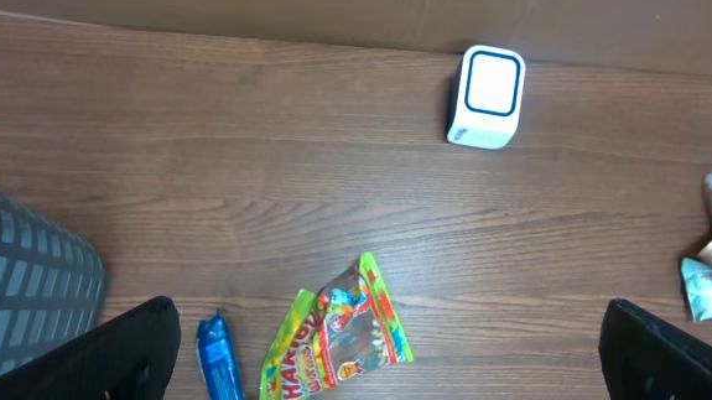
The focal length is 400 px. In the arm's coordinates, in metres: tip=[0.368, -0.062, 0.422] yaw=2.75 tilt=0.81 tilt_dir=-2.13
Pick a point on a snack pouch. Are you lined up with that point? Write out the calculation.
Snack pouch: pixel (341, 337)
Where the gripper would land, going straight down: (327, 321)
Gap right in the image ≈ 0.016 m
Gap up in the image ≈ -0.016 m
Image right, in the arm's axes = (cos(yaw), sin(yaw)) = (cos(2.75), sin(2.75)) = (-0.924, 0.382)
Image up, in the arm's axes = (-sin(yaw), cos(yaw)) = (-0.382, -0.924)
Move = gap right · image right + gap up · image up = 0.016 · (-0.924, 0.382) + (-0.016) · (-0.382, -0.924) = (-0.009, 0.021) m
New position = tip + move = (0.368, -0.062) + (-0.009, 0.021) = (0.359, -0.041) m
Distance to move = √((-0.009)² + 0.021²) = 0.023 m
Lined up (within 0.02 m)? 0.023 ≥ 0.02, so no
